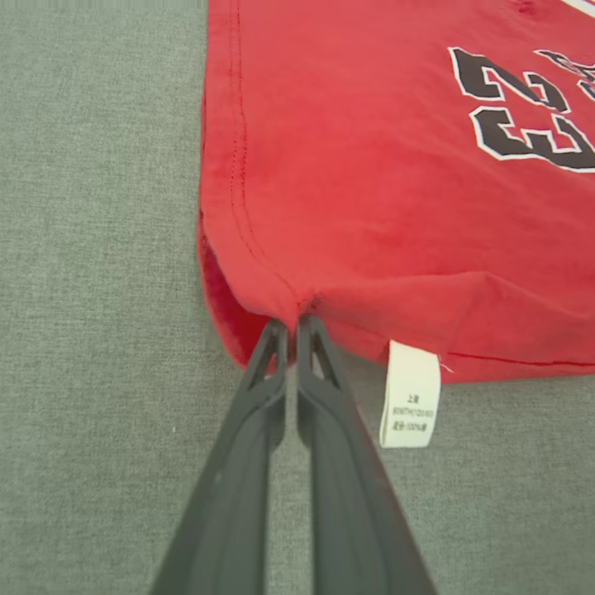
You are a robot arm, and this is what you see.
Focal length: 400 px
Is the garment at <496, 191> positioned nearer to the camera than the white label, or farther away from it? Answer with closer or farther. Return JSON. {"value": "farther"}
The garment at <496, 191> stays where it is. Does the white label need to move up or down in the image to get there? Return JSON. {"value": "up"}
